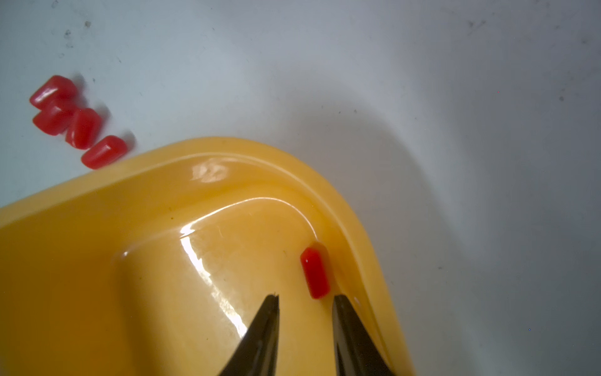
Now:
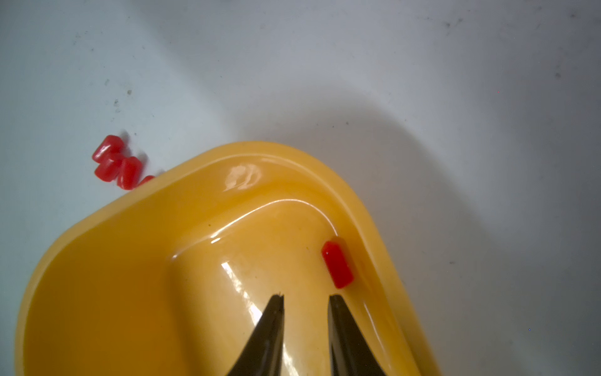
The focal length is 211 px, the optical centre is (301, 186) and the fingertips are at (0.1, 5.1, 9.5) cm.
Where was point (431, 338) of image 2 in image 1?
[410, 342]
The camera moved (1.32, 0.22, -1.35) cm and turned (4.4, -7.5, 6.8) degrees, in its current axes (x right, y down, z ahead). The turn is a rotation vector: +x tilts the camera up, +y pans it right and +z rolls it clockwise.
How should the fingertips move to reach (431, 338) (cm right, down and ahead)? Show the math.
In image 1: (410, 342)
Lens distortion: small
Corrected for the turn = (410, 342) rotated by (-4.4, 7.5, -6.8) degrees = (479, 367)
Disparity in x = 479 - 431 = 48 px
Pixels from centre = 479 - 301 = 178 px
Depth = (focal length * move right - pixels from centre * move ahead) / disparity = (211 * 1.32 - 178 * (-1.35)) / 48 = (278.52 - (-240.3)) / 48 = 518.82 / 48 = 10.8 cm
Right of the camera ~ 6.7 cm
Down from the camera ~ 7.2 cm
Offset = (right, down, depth) - fingertips = (6.7, 7.2, 10.8) - (0.1, 5.1, 9.5) = (6.6, 2.1, 1.3) cm
Between the fingers? no
